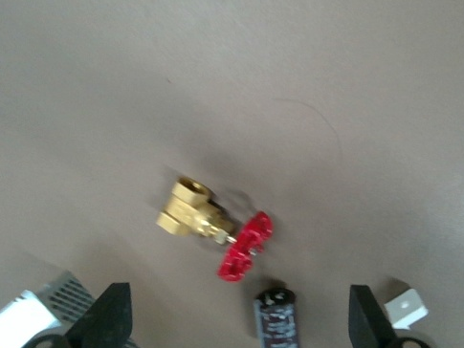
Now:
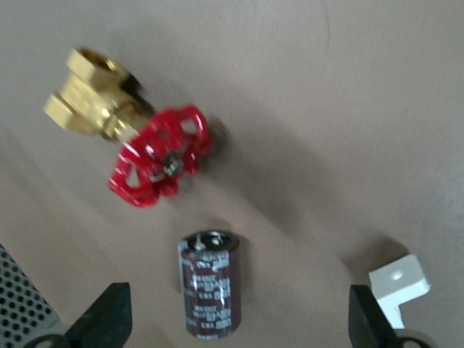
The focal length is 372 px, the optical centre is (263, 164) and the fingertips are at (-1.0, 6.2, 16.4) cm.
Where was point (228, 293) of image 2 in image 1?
[294, 332]
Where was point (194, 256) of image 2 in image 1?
[269, 310]
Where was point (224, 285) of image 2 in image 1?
[291, 327]
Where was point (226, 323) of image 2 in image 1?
out of view
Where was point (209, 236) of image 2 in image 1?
[274, 293]
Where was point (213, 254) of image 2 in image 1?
[282, 307]
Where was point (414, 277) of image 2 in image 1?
[416, 305]
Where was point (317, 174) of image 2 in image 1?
[341, 241]
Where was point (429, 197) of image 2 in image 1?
[418, 248]
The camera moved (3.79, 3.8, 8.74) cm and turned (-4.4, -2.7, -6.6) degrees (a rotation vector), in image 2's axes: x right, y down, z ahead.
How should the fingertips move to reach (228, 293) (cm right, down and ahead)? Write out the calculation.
Match in image 1: (294, 332)
Lens distortion: small
Corrected for the turn = (294, 332) rotated by (4.4, 2.7, 6.6) degrees = (293, 303)
Shift in x = 293 - 228 = 65 px
Pixels from centre = 293 - 263 = 30 px
Depth = (focal length * move right - pixels from centre * move ahead) / shift = (372 * 3.79 - 30 * 8.74) / 65 = (1409.88 - 262.2) / 65 = 1147.68 / 65 = 17.7 cm
Right of the camera = (x - centre x) * depth / focal length = (228 - 263) * 17.7 / 372 = -1.7 cm
Down from the camera = (y - centre y) * depth / focal length = (293 - 164) * 17.7 / 372 = 6.1 cm
From the fingertips = (right, down, depth) - fingertips = (-1.7, 6.1, 17.7) - (-1.0, 6.2, 16.4) = (-0.7, -0.1, 1.3) cm
If I closed now, would that point be between the fingertips? maybe
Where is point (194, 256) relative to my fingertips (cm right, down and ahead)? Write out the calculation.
Match in image 1: (269, 310)
Lens distortion: small
Corrected for the turn = (269, 310) rotated by (4.4, 2.7, 6.6) degrees = (271, 279)
Shift in x = 271 - 194 = 77 px
Pixels from centre = 271 - 263 = 8 px
Depth = (focal length * move right - pixels from centre * move ahead) / shift = (372 * 3.79 - 8 * 8.74) / 77 = (1409.88 - 69.92) / 77 = 1339.96 / 77 = 17.4 cm
Right of the camera = (x - centre x) * depth / focal length = (194 - 263) * 17.4 / 372 = -3.2 cm
Down from the camera = (y - centre y) * depth / focal length = (256 - 164) * 17.4 / 372 = 4.3 cm
From the fingertips = (right, down, depth) - fingertips = (-3.2, 4.3, 17.4) - (-1.0, 6.2, 16.4) = (-2.2, -1.9, 1.0) cm
If I closed now, would that point be between the fingertips? no
